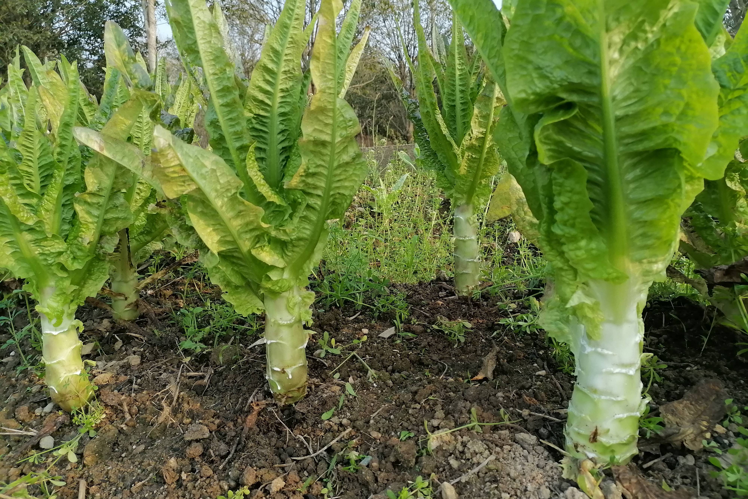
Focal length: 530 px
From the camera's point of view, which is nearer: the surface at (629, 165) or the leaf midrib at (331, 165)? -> It looks like the surface at (629, 165) is nearer.
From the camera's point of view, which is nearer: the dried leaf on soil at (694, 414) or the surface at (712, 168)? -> It looks like the surface at (712, 168) is nearer.
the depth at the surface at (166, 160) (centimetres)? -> The depth is 44.9 centimetres.
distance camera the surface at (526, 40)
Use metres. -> 0.374 metres, roughly.
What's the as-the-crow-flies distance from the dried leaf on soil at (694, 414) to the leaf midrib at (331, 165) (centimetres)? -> They're about 41.9 centimetres apart.
